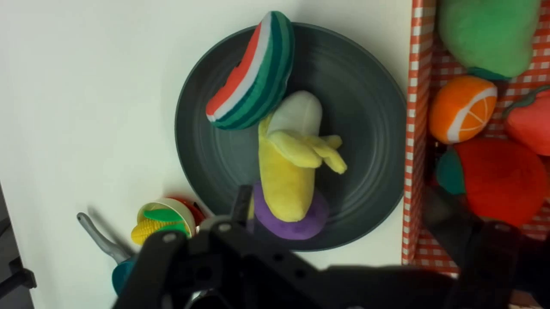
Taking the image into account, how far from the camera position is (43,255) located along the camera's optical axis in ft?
1.94

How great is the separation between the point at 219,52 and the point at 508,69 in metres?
0.25

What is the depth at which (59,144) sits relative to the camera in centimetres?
46.5

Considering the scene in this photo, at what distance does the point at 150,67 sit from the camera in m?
0.38

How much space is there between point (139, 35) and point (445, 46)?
0.32m

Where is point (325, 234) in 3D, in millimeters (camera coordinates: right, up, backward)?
(57, -94, -373)

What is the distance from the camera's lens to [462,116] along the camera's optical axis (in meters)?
0.25

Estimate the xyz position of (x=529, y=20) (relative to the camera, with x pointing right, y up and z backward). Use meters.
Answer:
(0.168, 0.090, -0.210)

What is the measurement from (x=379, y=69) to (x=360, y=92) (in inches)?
1.12

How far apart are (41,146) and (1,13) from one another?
0.604 feet

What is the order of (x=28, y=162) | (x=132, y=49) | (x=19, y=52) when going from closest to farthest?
(x=132, y=49), (x=19, y=52), (x=28, y=162)

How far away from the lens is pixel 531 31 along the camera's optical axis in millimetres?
215

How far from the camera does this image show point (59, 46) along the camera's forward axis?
1.308 ft

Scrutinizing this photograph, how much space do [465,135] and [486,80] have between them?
4.8 cm

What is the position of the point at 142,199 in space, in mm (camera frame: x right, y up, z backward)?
(-198, -65, -466)

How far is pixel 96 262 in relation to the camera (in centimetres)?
55.8

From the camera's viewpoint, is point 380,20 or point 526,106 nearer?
point 526,106

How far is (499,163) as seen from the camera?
0.802 feet

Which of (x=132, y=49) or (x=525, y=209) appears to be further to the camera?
(x=132, y=49)

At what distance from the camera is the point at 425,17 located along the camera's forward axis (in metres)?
0.20

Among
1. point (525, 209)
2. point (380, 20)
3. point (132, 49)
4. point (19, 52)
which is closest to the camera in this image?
point (525, 209)

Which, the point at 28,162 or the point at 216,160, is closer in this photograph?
the point at 216,160

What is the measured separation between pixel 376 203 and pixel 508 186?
13.5cm
